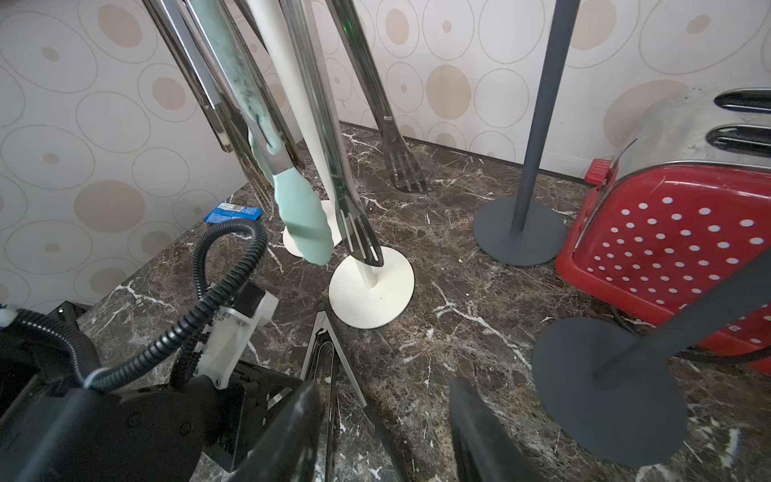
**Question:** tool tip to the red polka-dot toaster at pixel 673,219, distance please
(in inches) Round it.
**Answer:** 12 inches.

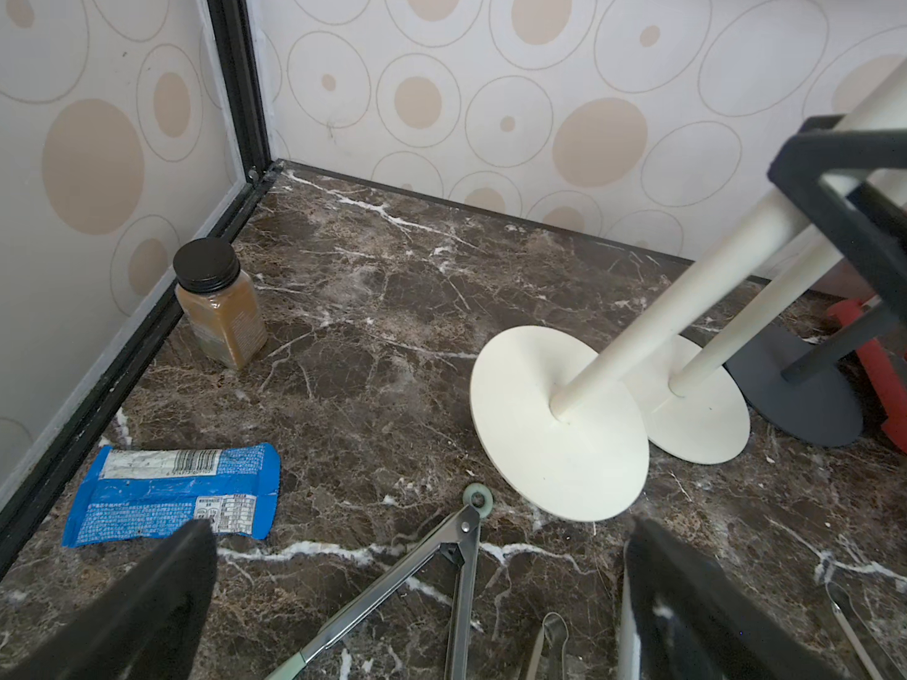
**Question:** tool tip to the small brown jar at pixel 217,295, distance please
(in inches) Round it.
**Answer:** 10 inches.

